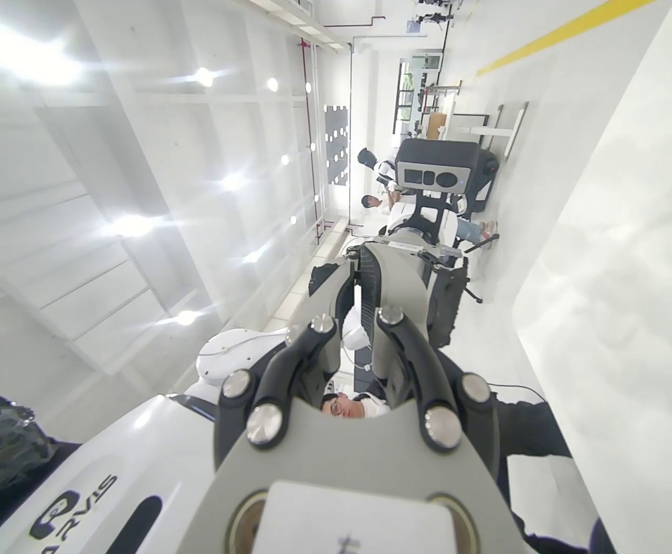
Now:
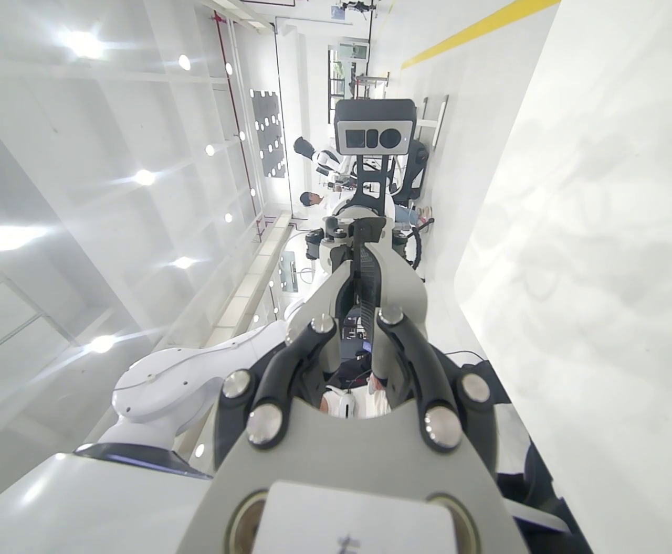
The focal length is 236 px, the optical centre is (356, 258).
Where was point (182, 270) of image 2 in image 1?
[251, 264]
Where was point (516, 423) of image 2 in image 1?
[581, 485]
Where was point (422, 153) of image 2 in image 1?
[492, 164]
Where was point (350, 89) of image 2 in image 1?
[419, 100]
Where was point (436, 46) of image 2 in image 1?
[517, 51]
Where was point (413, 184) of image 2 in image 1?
[478, 197]
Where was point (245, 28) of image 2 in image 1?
[326, 50]
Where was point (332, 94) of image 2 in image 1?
[399, 105]
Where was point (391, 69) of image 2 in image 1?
[464, 77]
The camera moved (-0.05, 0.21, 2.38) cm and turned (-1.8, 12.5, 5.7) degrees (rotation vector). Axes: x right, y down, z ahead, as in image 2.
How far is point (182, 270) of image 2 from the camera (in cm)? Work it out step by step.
In image 1: (251, 264)
Lens distortion: small
Corrected for the turn = (251, 264) rotated by (1.8, -12.5, -5.7) degrees = (183, 271)
Shift in x = 183 - 182 = 1 px, too small to triangulate
Depth ≈ 450.0 cm
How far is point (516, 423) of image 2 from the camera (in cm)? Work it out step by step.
In image 1: (581, 485)
Lens distortion: small
Corrected for the turn = (581, 485) rotated by (1.8, -12.5, -5.7) degrees = (511, 420)
Shift in x = 511 - 516 = -5 px, too small to triangulate
Depth ≈ 117.3 cm
